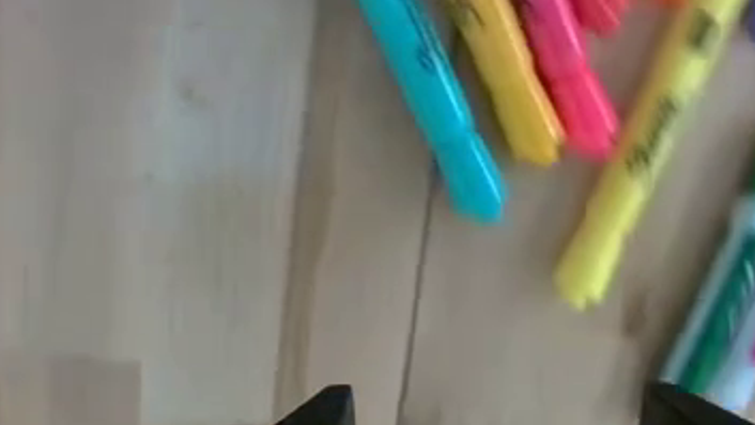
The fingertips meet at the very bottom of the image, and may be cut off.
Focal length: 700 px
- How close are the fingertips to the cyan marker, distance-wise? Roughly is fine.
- 5 in
